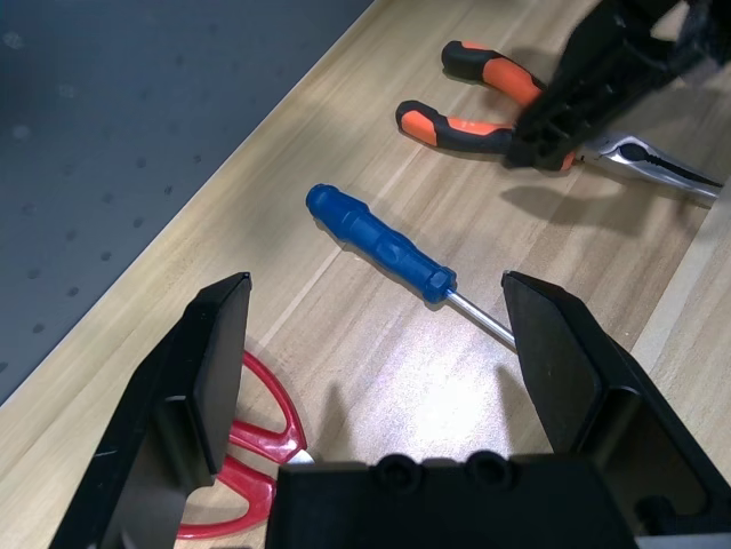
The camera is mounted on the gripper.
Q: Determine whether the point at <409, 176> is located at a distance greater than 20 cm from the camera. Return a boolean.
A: true
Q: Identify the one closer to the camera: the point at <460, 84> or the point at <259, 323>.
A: That would be the point at <259, 323>.
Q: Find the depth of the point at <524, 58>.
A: It's 28.0 cm away.
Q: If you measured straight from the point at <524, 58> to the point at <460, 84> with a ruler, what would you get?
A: Roughly 4.2 cm in a straight line.
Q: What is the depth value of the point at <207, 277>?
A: Approximately 25.2 cm.
